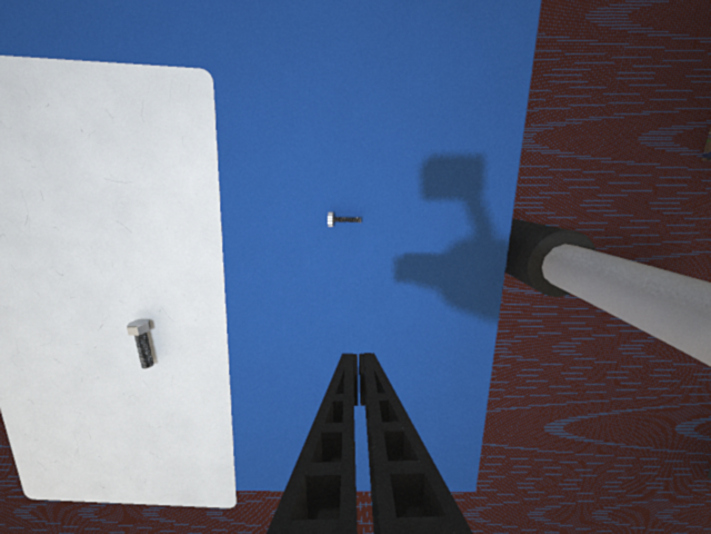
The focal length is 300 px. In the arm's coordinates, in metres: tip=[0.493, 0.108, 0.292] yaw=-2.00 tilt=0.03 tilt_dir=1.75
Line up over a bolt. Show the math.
Bolt: at (340, 219)
Spot straight below the gripper: (356, 242)
Offset right in the picture ≈ -0.021 m
Offset up in the picture ≈ 0.031 m
Picture right, in the arm's axes = (cos(yaw), sin(yaw)) = (cos(-2.00), sin(-2.00)) = (-0.416, -0.909)
Picture up, in the arm's axes = (-sin(yaw), cos(yaw)) = (0.909, -0.416)
Move = offset right × picture right + offset up × picture up = -0.021 × (-0.416, -0.909) + 0.031 × (0.909, -0.416) = (0.037, 0.006) m
Target = tip + move = (0.493, 0.108) + (0.037, 0.006) = (0.530, 0.114) m
Distance to move = √(0.037² + 0.006²) = 0.037 m
Lined up to begin with (within 0.02 m)? 0.037 ≥ 0.02, so no
